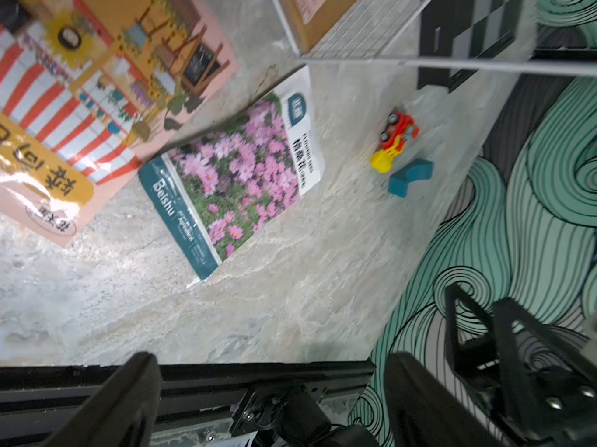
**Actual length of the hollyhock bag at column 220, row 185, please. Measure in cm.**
around 16.6 centimetres

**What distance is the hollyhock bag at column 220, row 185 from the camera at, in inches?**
The hollyhock bag at column 220, row 185 sits about 10.0 inches away.

